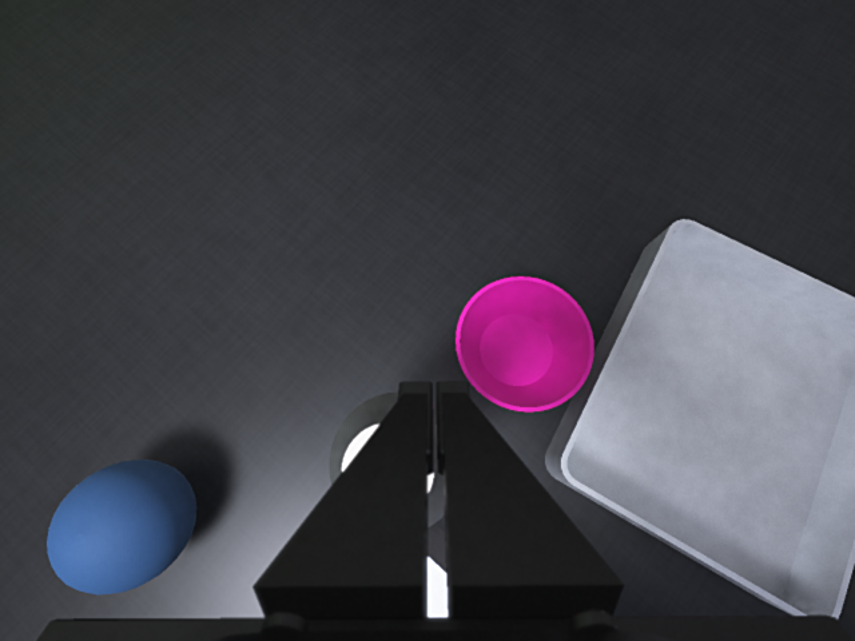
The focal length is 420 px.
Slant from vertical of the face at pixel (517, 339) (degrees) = 90 deg
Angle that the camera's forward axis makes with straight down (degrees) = 15 deg
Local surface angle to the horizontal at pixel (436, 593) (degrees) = 0 deg
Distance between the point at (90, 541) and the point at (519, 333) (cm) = 25.9 cm
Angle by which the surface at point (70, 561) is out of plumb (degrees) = 69 deg
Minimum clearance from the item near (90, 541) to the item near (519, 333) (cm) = 17.2 cm
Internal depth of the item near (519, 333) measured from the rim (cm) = 2.6 cm
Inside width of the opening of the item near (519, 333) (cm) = 8.0 cm
